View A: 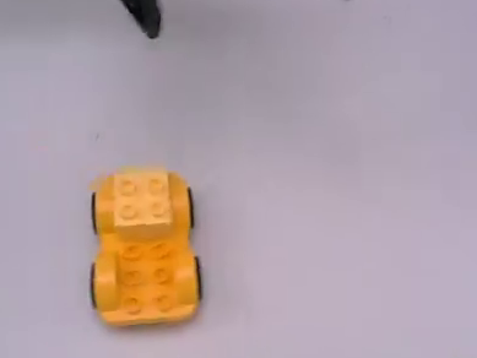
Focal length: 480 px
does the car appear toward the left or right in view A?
left
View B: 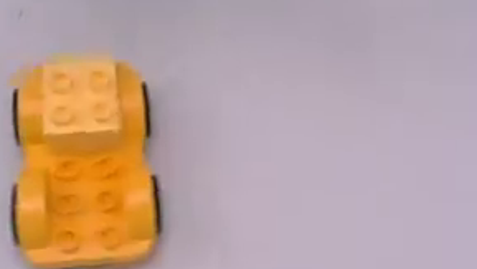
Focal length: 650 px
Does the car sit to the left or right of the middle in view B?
left
